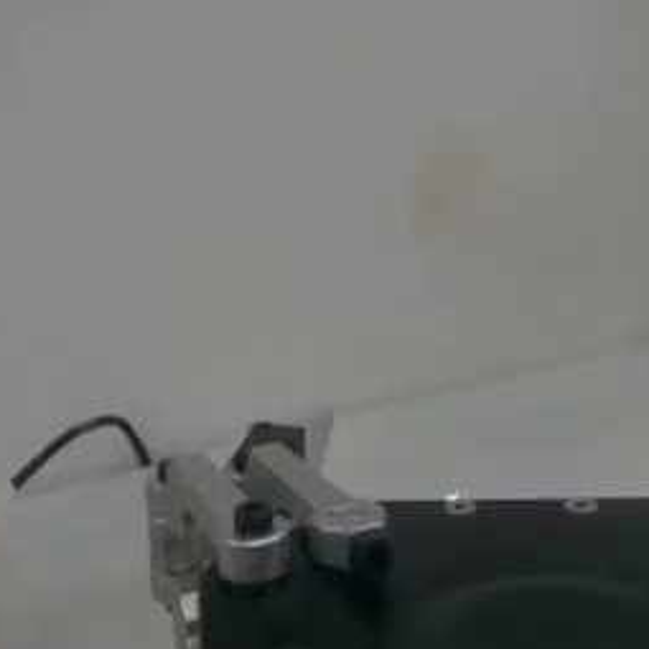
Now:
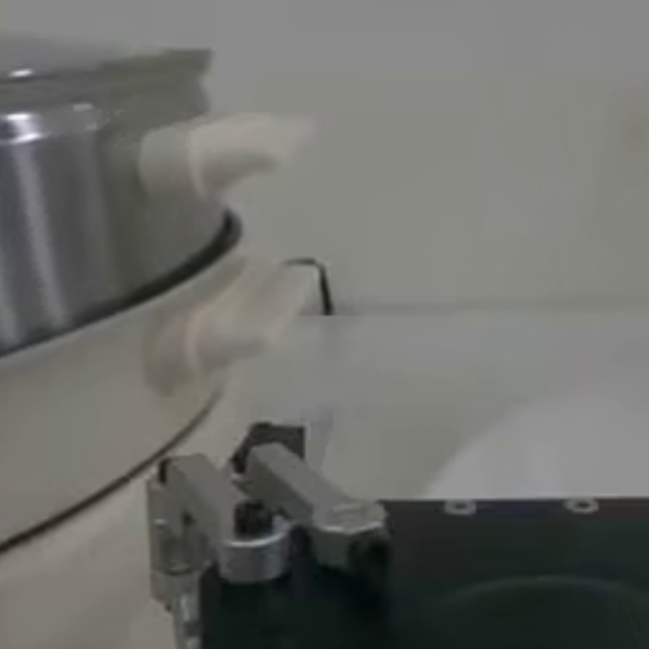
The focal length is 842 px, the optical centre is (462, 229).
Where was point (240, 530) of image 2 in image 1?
on the gripper
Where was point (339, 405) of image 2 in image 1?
[141, 587]
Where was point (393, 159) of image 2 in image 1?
[179, 285]
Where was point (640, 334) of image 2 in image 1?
[473, 423]
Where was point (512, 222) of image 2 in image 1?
[324, 327]
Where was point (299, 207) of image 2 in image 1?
[86, 357]
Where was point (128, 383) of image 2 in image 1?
out of view
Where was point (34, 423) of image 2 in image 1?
out of view
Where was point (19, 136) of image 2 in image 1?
out of view
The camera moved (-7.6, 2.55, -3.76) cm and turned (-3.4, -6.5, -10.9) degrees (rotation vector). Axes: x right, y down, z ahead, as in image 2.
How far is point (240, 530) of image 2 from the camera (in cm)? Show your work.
Match in image 1: it moves with the camera, so can't triangulate
Depth ~ 14.8 cm
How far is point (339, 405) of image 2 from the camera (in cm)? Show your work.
Match in image 1: (141, 587)
Lens distortion: small
Corrected for the turn = (141, 587) rotated by (3.4, 6.5, 10.9) degrees = (198, 463)
Disparity in x = 198 - 339 = -141 px
Pixels from centre = 198 - 462 = -264 px
Depth = (focal length * move right - pixels from centre * move ahead) / disparity = (842 * (-7.6) - (-264) * (-3.76)) / (-141) = (-6399.2 - 992.64) / (-141) = -7391.84 / (-141) = 52.4 cm
